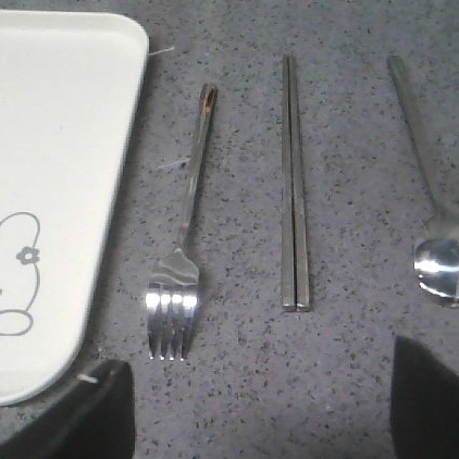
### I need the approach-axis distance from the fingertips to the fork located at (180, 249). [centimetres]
Estimated 16.5 centimetres.

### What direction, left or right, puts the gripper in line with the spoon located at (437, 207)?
My answer: right.

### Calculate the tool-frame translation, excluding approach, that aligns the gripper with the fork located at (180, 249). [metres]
You'd move 0.044 metres to the left and 0.028 metres down.

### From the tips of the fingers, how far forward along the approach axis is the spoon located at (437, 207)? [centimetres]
18.6 centimetres from the fingertips.

